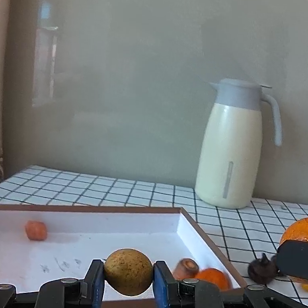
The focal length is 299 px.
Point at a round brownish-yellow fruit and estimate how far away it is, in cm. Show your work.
Position in the image: (128, 271)
Endpoints: (128, 248), (128, 296)
Apparent size = 296 - 248 = 48 px
Actual size: about 2.3 cm
Depth = focal length * actual size / apparent size = 299 * 2.3 / 48 = 14.3 cm
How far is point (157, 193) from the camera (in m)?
0.652
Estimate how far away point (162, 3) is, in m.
0.595
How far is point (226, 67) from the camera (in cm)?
62.1
